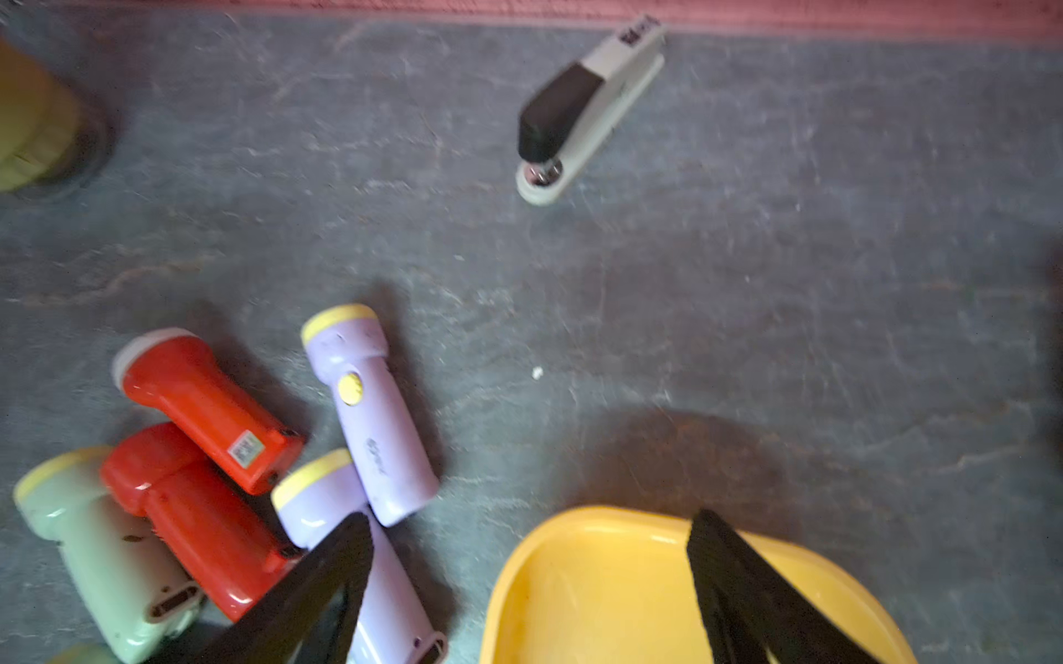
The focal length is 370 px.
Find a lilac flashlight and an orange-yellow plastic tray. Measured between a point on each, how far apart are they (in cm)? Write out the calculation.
Lilac flashlight: at (345, 342), depth ≈ 22.2 cm
Orange-yellow plastic tray: at (592, 598), depth ≈ 20.2 cm
Difference in the image plane ≈ 19.3 cm
Depth difference = 22.2 - 20.2 = 2.0 cm
Straight-line distance = sqrt(difference in the image plane^2 + depth difference^2) = sqrt(19.3^2 + 2.0^2) = 19.4 cm
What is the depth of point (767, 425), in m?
0.22
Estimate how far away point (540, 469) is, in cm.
23.1
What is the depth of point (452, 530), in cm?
22.8
